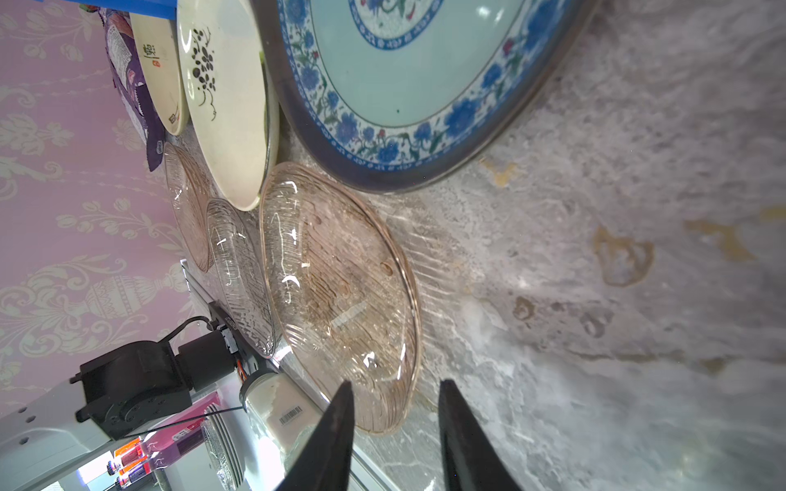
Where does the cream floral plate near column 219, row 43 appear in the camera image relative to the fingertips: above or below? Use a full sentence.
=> The cream floral plate near column 219, row 43 appears above the fingertips in the camera image.
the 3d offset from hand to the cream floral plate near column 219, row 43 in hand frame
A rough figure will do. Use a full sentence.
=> From the current fingertip position, the cream floral plate near column 219, row 43 is reached by moving 13 cm left, 12 cm up and 19 cm forward.
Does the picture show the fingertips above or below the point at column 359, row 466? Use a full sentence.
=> In the picture, the fingertips are above the point at column 359, row 466.
